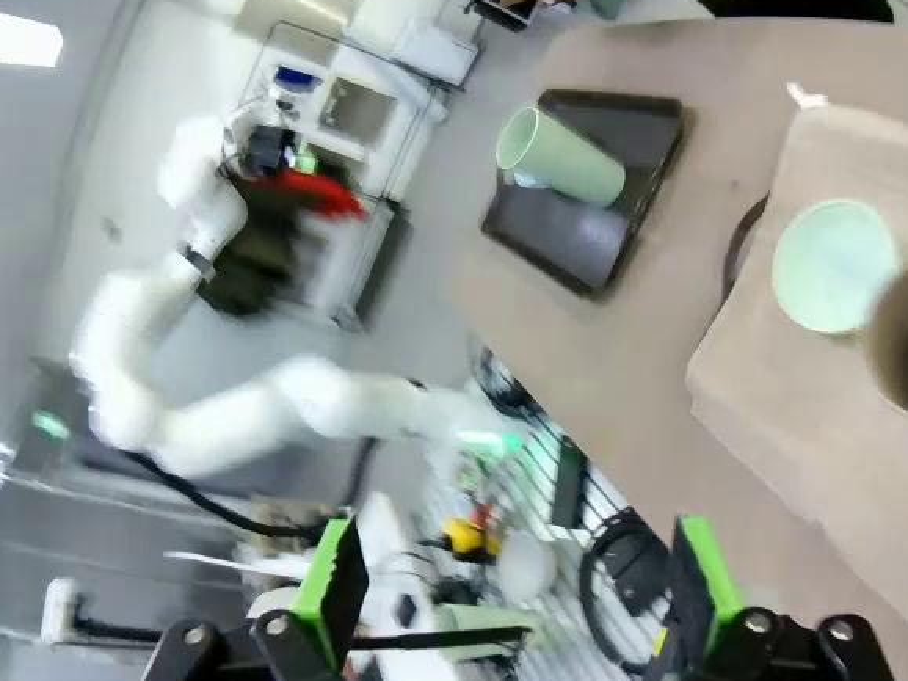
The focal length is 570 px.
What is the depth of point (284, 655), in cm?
8.3
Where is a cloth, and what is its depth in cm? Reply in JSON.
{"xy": [904, 493], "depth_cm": 34.9}
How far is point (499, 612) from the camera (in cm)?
82.3
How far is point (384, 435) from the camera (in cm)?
93.9
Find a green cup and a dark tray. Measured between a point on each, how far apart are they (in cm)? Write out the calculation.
Green cup: pixel (538, 149), depth ≈ 62.9 cm
Dark tray: pixel (573, 239), depth ≈ 77.8 cm
Gap across the image ≈ 9.2 cm
Depth gap = 77.8 − 62.9 = 14.9 cm
Straight-line distance = √(gap across the image² + depth gap²) = √(9.2² + 14.9²) = 17.5 cm
